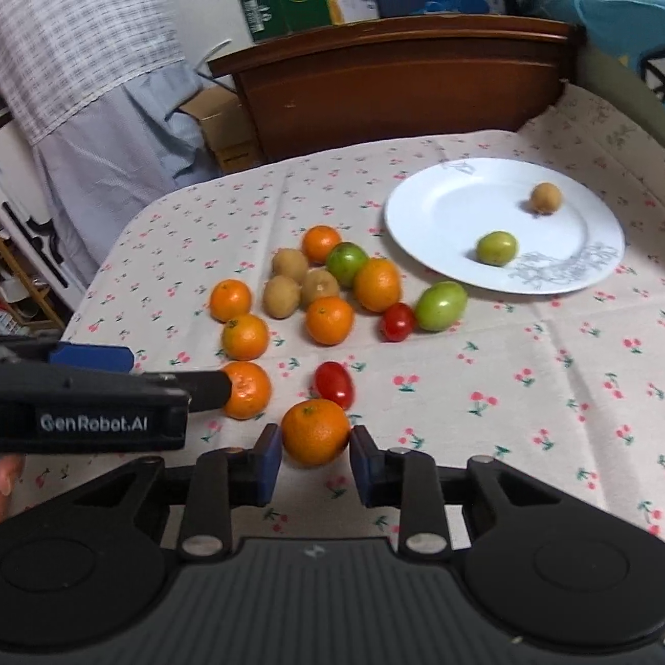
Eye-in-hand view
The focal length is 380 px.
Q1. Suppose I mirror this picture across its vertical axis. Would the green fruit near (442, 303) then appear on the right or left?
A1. left

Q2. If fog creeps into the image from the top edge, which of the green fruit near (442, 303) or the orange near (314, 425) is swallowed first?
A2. the green fruit

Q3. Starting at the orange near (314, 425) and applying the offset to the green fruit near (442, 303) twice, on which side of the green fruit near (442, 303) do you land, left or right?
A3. right

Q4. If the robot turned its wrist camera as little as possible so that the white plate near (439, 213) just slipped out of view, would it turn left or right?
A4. left

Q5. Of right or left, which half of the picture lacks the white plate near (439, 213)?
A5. left

